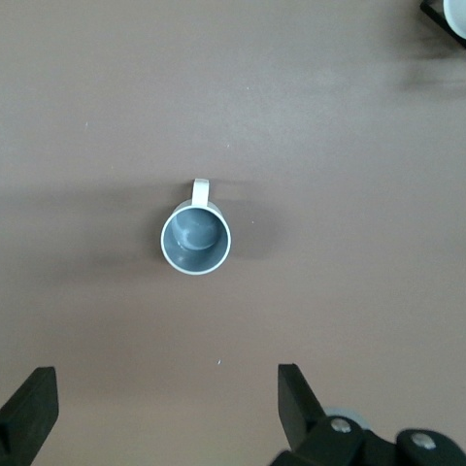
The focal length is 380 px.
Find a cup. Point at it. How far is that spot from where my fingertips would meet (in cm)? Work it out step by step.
Where the fingertips would meet: pixel (168, 371), depth ≈ 16.4 cm
Cup: pixel (196, 240), depth ≈ 53.8 cm
Forward = object depth - fingertip depth = 53.8 - 16.4 = 37.4 cm
Right of the fingertips ≈ 1.5 cm
Down from the fingertips ≈ -5.2 cm
Straight-line distance = √(forward² + right² + down²) = √(37.4² + 1.5² + (-5.2)²) = 37.8 cm
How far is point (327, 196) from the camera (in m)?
0.522
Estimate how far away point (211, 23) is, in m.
0.477
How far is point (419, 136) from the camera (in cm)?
49.9
